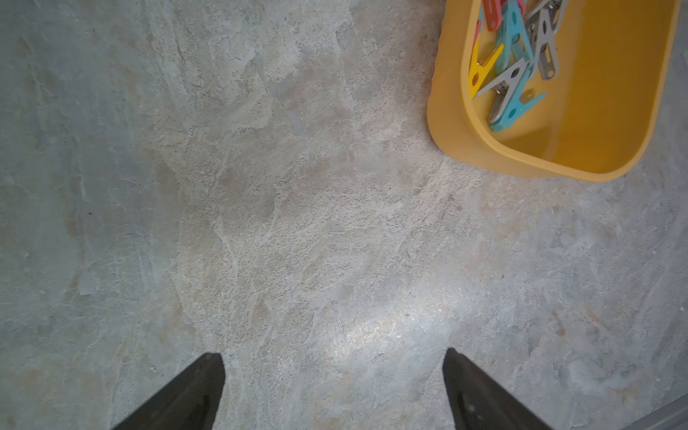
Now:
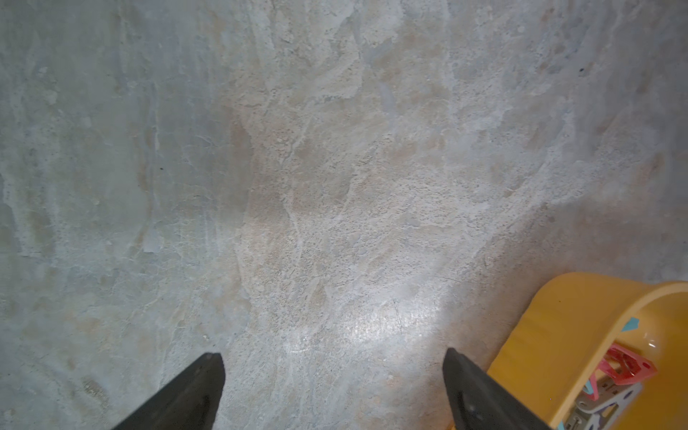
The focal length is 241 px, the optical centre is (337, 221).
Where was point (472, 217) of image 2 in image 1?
[390, 216]
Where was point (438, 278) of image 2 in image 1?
[369, 275]
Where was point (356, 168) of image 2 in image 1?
[277, 188]
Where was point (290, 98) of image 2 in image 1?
[208, 134]
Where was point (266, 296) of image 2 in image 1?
[208, 318]
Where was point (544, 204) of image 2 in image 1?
[450, 196]
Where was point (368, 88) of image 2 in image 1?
[279, 117]
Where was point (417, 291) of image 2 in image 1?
[352, 290]
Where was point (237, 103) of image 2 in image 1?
[158, 144]
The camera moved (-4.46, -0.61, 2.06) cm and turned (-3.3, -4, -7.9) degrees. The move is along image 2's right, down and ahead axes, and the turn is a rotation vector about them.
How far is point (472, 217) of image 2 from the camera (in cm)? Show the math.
In image 1: (390, 216)
Lens distortion: small
With the camera's turn undone = (390, 216) rotated by (3.3, 4, 7.9) degrees = (409, 211)
Shift in x = 409 - 472 = -63 px
Pixels from centre = 409 - 337 = 72 px
Depth = (focal length · move right - pixels from centre · move ahead) / shift = (241 · (-4.46) - 72 · 2.06) / (-63) = (-1074.86 - 148.32) / (-63) = -1223.18 / (-63) = 19.4 cm
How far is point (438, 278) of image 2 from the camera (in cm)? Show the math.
In image 1: (369, 275)
Lens distortion: small
With the camera's turn undone = (369, 275) rotated by (3.3, 4, 7.9) degrees = (379, 266)
Shift in x = 379 - 438 = -59 px
Pixels from centre = 379 - 337 = 42 px
Depth = (focal length · move right - pixels from centre · move ahead) / shift = (241 · (-4.46) - 42 · 2.06) / (-59) = (-1074.86 - 86.52) / (-59) = -1161.38 / (-59) = 19.7 cm
